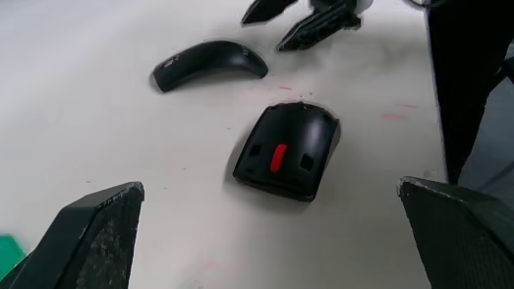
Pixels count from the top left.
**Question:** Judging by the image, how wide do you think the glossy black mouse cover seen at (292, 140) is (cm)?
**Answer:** About 5.7 cm

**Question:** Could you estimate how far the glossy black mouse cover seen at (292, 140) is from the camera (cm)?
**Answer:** About 26.2 cm

